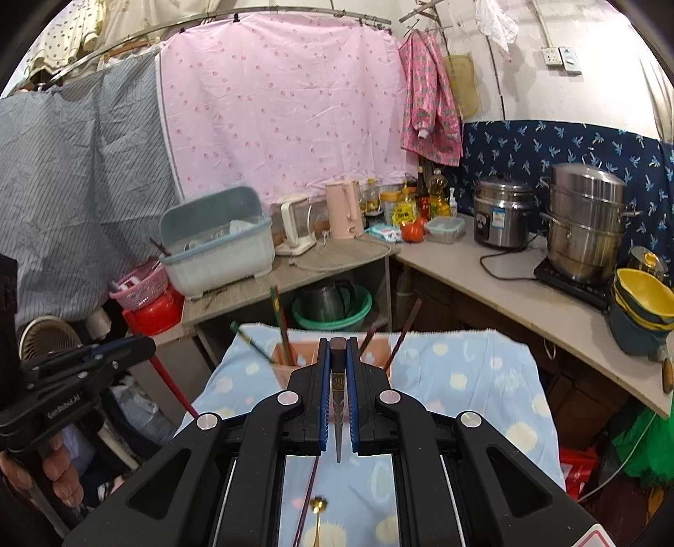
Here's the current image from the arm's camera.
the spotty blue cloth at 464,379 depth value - 43.6 centimeters
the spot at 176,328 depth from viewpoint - 80.4 centimeters
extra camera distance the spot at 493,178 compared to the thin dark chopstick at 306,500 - 54.1 centimeters
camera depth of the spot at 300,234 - 103.7 centimeters
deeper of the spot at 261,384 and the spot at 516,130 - the spot at 516,130
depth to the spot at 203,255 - 74.4 centimeters
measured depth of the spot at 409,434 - 6.0 centimeters
